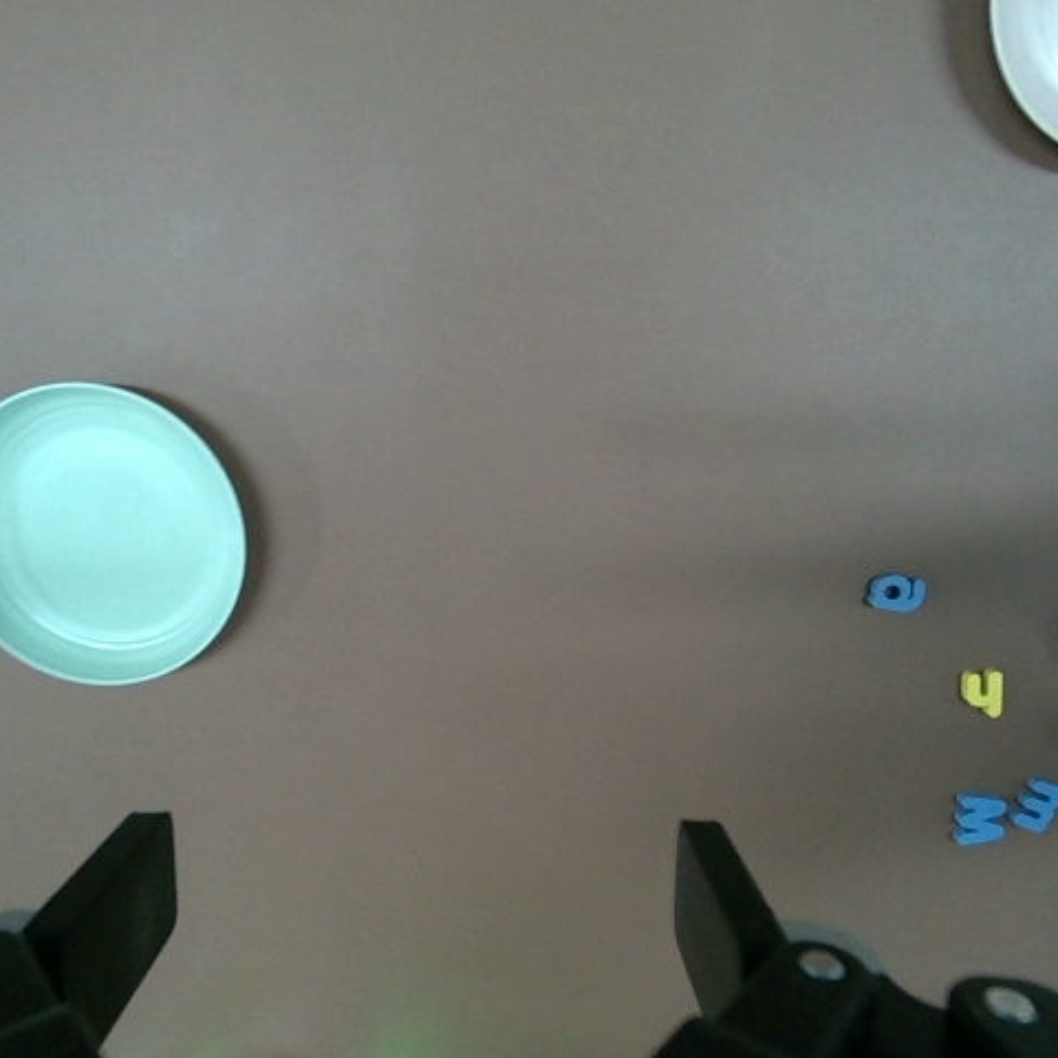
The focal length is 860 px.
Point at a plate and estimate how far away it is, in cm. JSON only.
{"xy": [89, 519], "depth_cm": 56.3}
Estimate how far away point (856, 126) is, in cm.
50.2
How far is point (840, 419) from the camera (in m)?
0.543
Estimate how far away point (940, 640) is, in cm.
57.6
